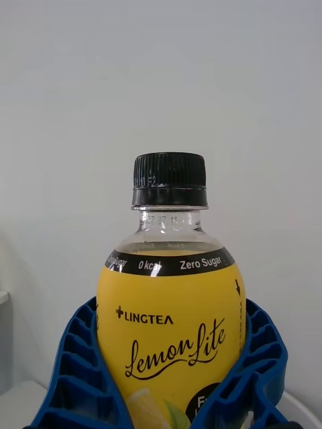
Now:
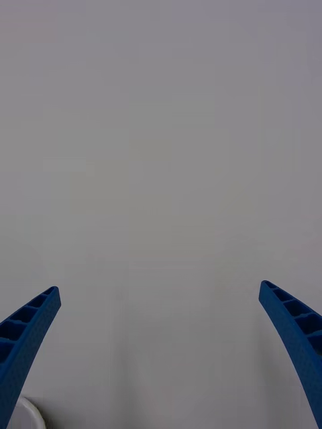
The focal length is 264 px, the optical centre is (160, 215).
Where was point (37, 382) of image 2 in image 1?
[296, 372]
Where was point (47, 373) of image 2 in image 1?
[308, 365]
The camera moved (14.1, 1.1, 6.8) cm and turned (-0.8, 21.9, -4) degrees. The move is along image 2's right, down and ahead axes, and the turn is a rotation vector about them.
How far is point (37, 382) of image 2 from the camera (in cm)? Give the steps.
Same point in image 1: (296, 372)
Lens distortion: small
Without the rotation = (296, 372) rotated by (0.8, -21.9, 4) degrees = (175, 356)
Disparity in x = 175 - 37 = 138 px
Pixels from centre = 175 - 160 = 15 px
Depth = (focal length * move right - pixels from centre * move ahead) / disparity = (264 * 14.1 - 15 * 6.8) / 138 = (3722.4 - 102) / 138 = 3620.4 / 138 = 26.2 cm
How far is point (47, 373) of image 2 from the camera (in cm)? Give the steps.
Same point in image 1: (308, 365)
Lens distortion: small
Without the rotation = (308, 365) rotated by (0.8, -21.9, 4) degrees = (185, 349)
Disparity in x = 185 - 47 = 138 px
Pixels from centre = 185 - 160 = 25 px
Depth = (focal length * move right - pixels from centre * move ahead) / disparity = (264 * 14.1 - 25 * 6.8) / 138 = (3722.4 - 170) / 138 = 3552.4 / 138 = 25.7 cm
